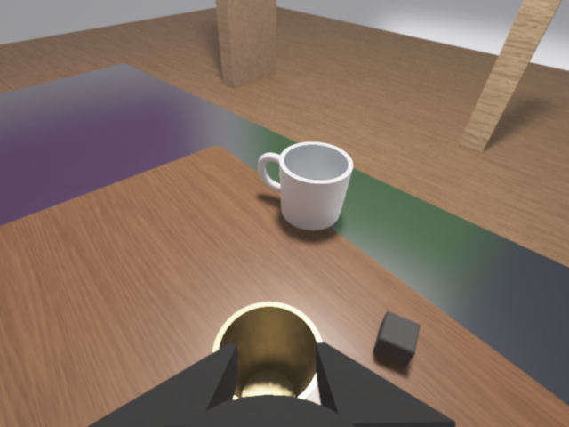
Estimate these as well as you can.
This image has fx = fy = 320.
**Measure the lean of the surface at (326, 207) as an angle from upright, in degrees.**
Approximately 4 deg

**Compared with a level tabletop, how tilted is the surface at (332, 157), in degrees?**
Approximately 88 deg

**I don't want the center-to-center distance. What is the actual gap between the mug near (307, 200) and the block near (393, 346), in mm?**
Approximately 136 mm

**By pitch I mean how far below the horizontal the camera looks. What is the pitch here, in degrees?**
Approximately 43 deg

